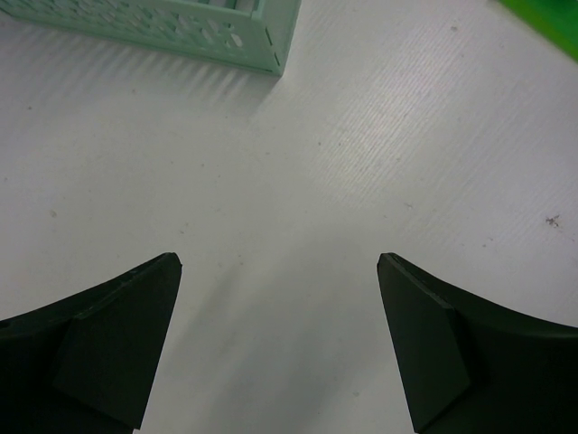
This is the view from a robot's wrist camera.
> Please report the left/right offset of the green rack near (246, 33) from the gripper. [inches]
left by 1.0 inches
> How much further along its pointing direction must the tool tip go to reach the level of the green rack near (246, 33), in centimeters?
16.6 centimeters
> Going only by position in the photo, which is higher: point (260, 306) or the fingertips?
the fingertips
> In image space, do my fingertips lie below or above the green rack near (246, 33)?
below
